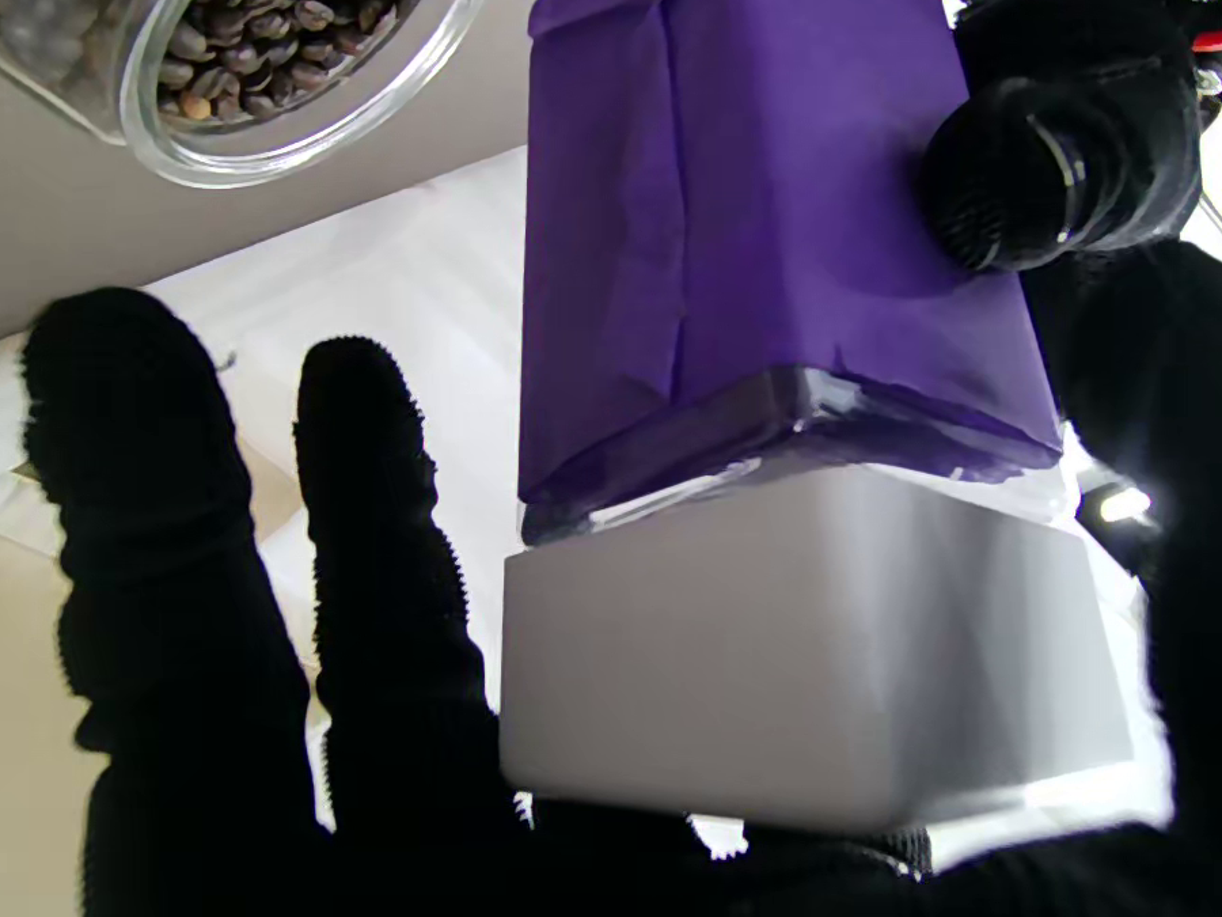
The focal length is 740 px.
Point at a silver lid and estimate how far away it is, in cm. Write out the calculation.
Pixel: (813, 644)
Edge pixels: (770, 482), (830, 832)
Apparent span = √((830 − 770)² + (832 − 482)²) = 355 px
True span ≈ 3.0 cm
Distance = focal length × true span / apparent span = 740 × 3.0 / 355 = 6.3 cm
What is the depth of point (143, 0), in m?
0.126
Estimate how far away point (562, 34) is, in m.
0.120
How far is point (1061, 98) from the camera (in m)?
0.090
